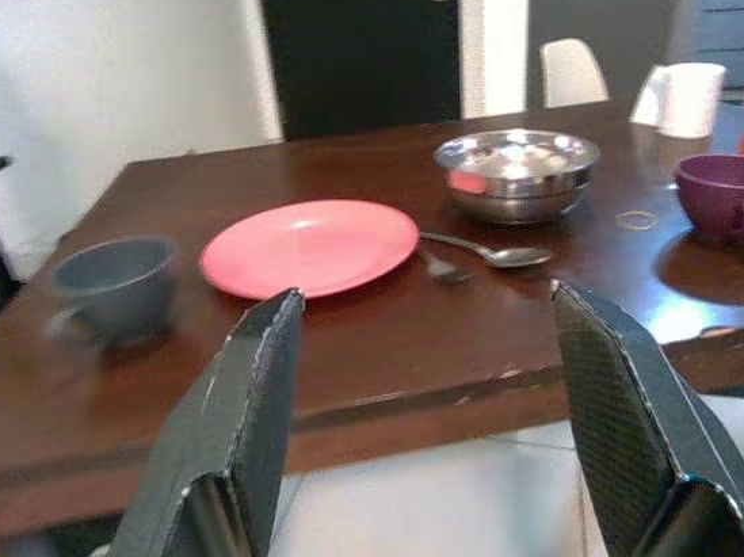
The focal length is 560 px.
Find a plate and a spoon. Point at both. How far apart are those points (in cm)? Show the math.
Plate: at (312, 247), depth: about 57.2 cm
Spoon: at (485, 252), depth: about 52.5 cm
Difference across the image: about 17.0 cm
Depth difference = 57.2 - 52.5 = 4.7 cm
Distance = sqrt(difference across the image^2 + depth difference^2) = sqrt(17.0^2 + 4.7^2) = 17.6 cm
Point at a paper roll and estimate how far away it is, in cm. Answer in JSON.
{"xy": [690, 98], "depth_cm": 79.2}
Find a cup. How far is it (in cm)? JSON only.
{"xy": [115, 289], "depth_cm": 40.4}
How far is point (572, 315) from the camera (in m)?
0.099
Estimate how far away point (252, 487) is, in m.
0.071
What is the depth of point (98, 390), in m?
0.401
